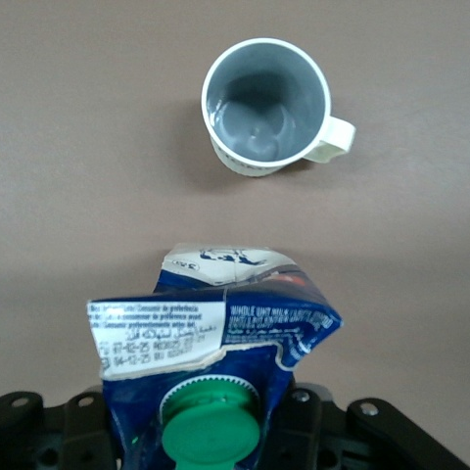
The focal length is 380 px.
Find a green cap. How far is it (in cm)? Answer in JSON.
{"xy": [208, 416], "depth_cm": 10.3}
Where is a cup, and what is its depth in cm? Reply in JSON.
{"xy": [264, 97], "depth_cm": 32.1}
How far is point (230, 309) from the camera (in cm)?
10.0
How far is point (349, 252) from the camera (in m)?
0.34
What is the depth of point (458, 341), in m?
0.36
